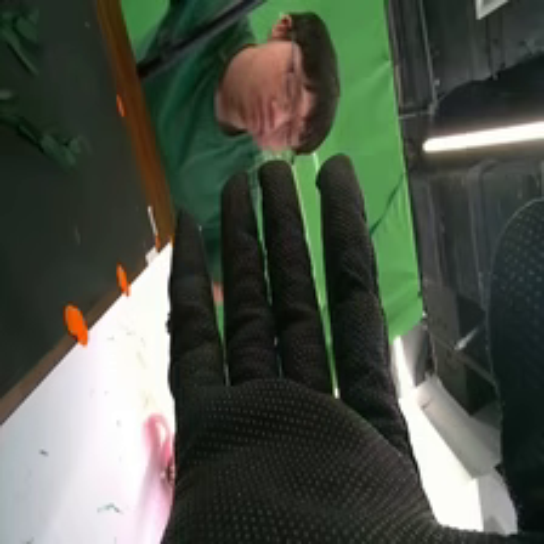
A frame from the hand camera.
Of the spot at pixel (108, 462) and the spot at pixel (467, 178), which is a longer way from the camera? the spot at pixel (467, 178)
Of the spot at pixel (457, 125) and the spot at pixel (44, 353), which has the smaller depth? the spot at pixel (44, 353)
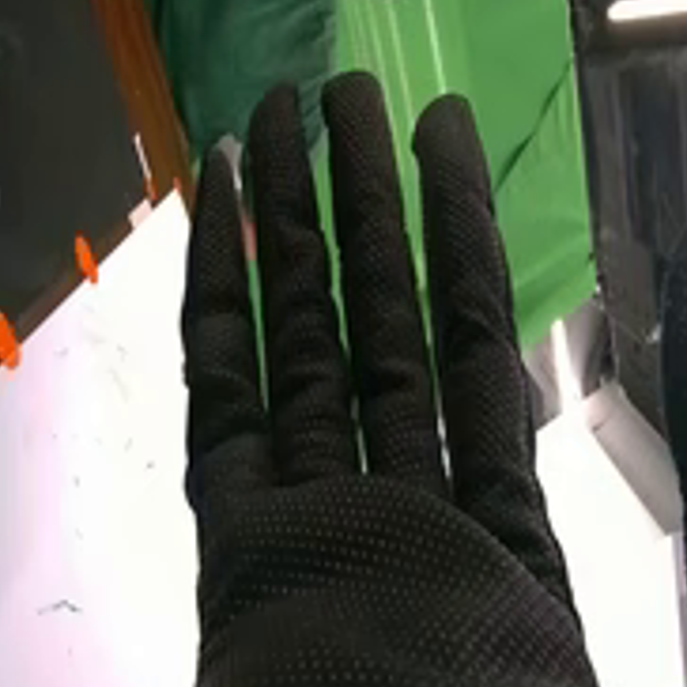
Of the spot at pixel (462, 16) and the spot at pixel (609, 662), which is a longer way from the camera? the spot at pixel (609, 662)
Of the spot at pixel (654, 251) and the spot at pixel (171, 394), which has the smaller depth? the spot at pixel (171, 394)
